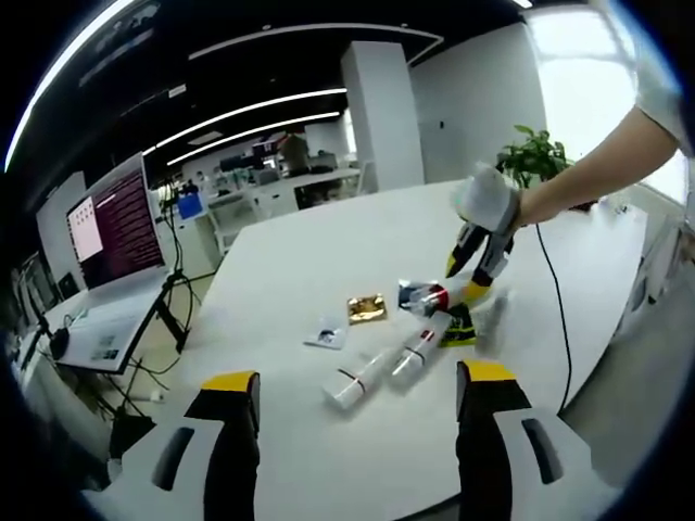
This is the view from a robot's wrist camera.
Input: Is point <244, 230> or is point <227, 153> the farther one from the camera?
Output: point <227, 153>
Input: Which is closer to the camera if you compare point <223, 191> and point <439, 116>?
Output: point <223, 191>
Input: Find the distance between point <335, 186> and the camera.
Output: 318 cm
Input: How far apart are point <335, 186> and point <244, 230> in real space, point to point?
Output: 236 cm
